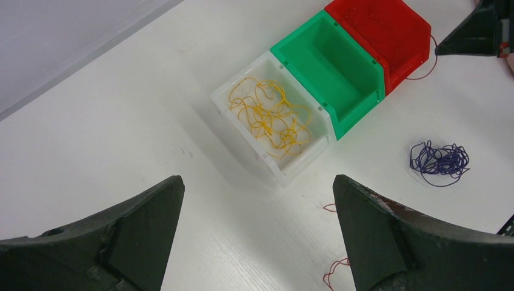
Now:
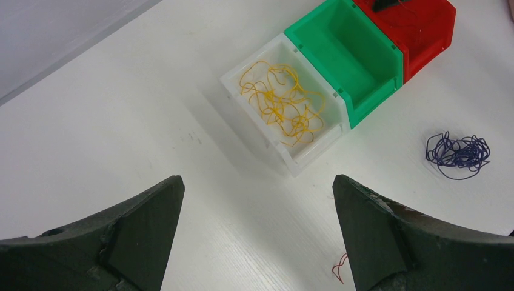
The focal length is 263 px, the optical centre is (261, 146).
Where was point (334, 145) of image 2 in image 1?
[321, 156]
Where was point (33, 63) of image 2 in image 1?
[26, 82]
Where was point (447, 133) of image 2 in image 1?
[429, 141]
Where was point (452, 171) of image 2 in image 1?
[435, 179]
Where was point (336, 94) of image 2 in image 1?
[320, 107]
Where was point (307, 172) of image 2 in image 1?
[296, 183]
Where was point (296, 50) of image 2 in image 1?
[281, 66]
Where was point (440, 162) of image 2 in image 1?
[423, 170]
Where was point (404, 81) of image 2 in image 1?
[386, 94]
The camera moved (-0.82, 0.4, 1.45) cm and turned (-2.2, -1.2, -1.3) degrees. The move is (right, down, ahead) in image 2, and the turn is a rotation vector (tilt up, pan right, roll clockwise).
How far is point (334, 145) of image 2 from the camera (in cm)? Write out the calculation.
In image 1: (321, 156)
Lens distortion: small
With the camera's turn undone = (321, 156) rotated by (2.2, 1.2, 1.3) degrees = (327, 147)
Shift in x = 327 - 334 = -7 px, too small to triangulate
Depth by eye ~ 44.5 cm
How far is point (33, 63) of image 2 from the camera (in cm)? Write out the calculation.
In image 1: (26, 82)
Lens distortion: small
With the camera's turn undone = (26, 82) rotated by (2.2, 1.2, 1.3) degrees = (35, 67)
Shift in y = 67 - 63 = 4 px, too small to triangulate
Depth by eye ~ 43.5 cm
